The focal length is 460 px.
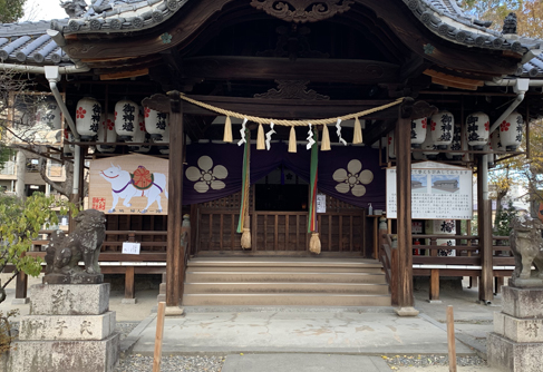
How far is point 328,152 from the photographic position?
10.5 meters

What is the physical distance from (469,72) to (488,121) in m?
2.70

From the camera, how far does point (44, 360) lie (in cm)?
528

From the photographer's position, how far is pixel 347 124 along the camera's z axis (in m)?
10.5

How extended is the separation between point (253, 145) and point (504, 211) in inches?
578

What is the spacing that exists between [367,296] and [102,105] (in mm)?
6565

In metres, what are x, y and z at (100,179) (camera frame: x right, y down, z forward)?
(-3.52, -0.14, 9.88)

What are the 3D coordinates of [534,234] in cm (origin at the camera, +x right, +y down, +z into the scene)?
(318, 59, 547)

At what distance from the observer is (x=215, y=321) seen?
25.5ft

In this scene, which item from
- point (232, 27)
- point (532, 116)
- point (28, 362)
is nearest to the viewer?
point (28, 362)

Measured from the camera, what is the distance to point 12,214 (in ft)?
19.2

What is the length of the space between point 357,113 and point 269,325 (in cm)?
391

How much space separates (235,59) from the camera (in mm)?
7954

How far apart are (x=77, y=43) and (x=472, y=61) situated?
592cm

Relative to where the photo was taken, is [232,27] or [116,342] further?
[232,27]

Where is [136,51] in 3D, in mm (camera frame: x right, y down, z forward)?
(-1995, -1999, 6959)

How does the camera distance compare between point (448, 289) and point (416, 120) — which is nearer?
point (416, 120)

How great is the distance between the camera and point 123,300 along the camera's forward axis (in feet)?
33.0

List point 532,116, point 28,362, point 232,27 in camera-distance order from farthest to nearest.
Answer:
point 532,116
point 232,27
point 28,362

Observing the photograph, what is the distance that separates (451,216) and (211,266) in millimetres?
5119

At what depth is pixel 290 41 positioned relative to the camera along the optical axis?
770 centimetres

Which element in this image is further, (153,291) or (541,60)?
(153,291)

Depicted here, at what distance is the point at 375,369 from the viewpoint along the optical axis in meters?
5.55
